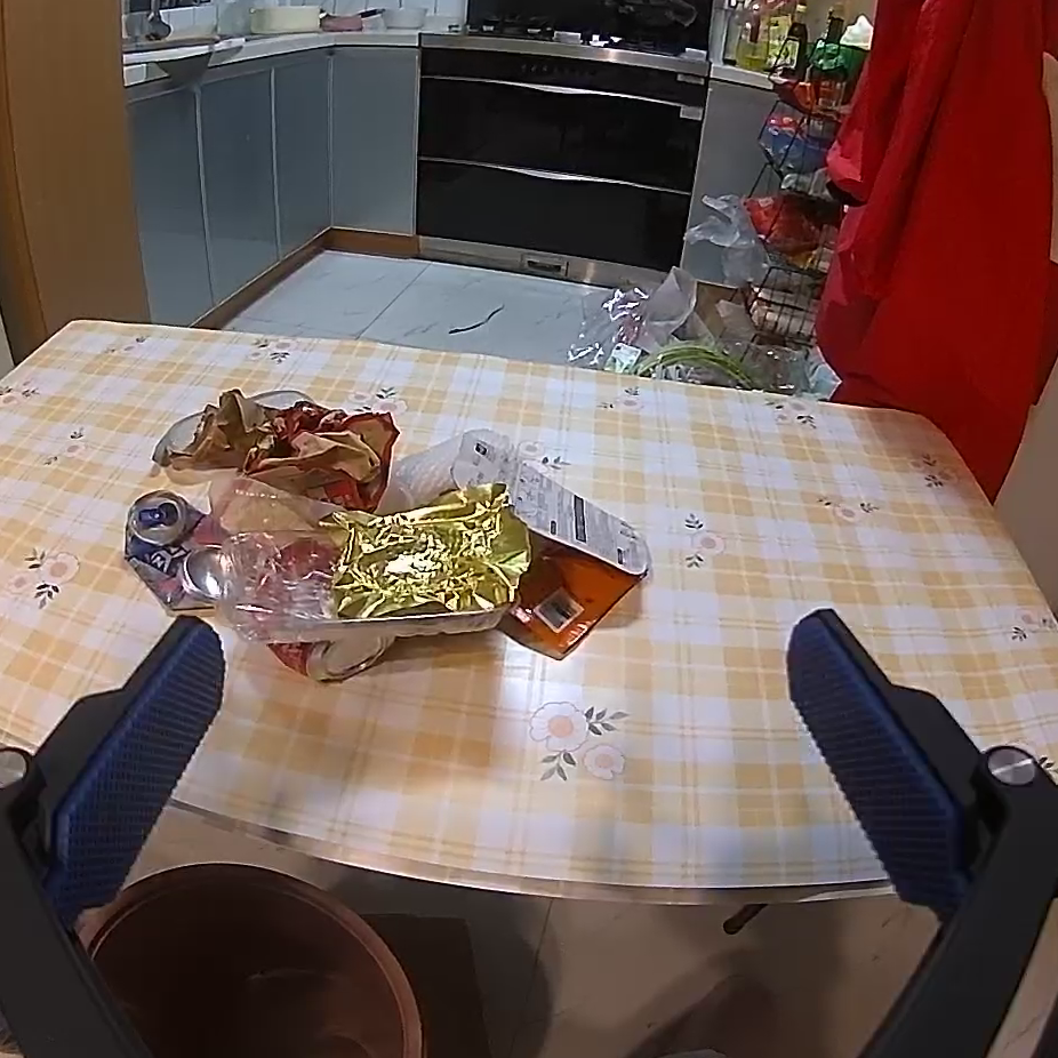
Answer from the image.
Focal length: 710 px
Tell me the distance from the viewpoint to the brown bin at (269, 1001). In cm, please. 46.9
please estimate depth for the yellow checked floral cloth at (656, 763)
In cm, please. 41.2
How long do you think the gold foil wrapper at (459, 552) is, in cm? 12.6
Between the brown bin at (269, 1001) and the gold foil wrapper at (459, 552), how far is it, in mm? 504
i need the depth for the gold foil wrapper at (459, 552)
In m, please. 0.442
